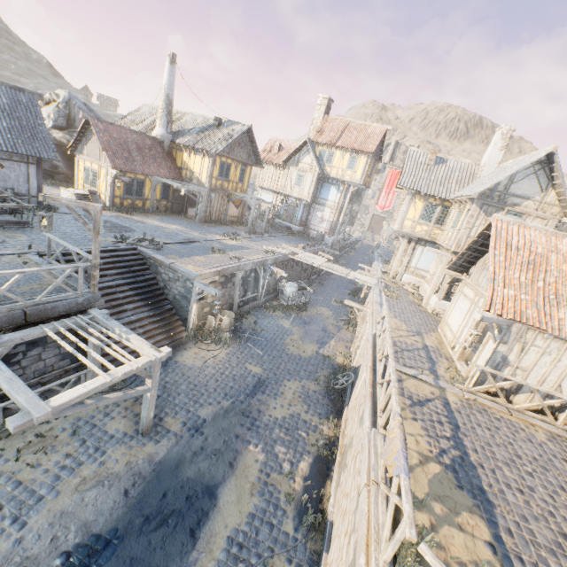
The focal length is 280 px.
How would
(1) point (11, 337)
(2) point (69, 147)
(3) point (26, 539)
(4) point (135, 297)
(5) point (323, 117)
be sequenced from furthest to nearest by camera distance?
(5) point (323, 117) > (2) point (69, 147) > (4) point (135, 297) > (1) point (11, 337) > (3) point (26, 539)

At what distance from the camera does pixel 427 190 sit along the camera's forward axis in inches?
786

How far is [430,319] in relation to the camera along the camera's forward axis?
16.6 metres

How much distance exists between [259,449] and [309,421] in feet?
8.38

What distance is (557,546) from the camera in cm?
549

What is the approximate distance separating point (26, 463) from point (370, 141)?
32024 millimetres

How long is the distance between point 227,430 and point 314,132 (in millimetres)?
31507

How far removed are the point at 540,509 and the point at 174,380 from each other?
37.0ft

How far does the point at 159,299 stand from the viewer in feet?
46.7

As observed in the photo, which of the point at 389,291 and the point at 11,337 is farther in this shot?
the point at 389,291

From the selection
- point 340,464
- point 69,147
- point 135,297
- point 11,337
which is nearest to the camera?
point 11,337

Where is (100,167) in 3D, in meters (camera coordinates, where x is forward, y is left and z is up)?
(20.11, 12.98, 8.20)

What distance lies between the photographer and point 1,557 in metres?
5.71

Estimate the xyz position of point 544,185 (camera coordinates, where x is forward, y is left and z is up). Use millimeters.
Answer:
(14758, -13582, 5096)

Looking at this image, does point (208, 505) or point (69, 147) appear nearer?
point (208, 505)

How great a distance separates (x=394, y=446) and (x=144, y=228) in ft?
61.4

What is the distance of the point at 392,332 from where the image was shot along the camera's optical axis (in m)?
13.2

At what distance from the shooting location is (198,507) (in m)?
7.45

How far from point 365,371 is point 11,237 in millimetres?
15598

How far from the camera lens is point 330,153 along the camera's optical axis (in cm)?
2961

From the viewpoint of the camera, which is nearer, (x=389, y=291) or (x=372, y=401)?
(x=372, y=401)

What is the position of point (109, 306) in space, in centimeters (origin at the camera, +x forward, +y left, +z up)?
(1216, 747, -101)

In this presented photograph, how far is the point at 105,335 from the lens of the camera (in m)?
11.4
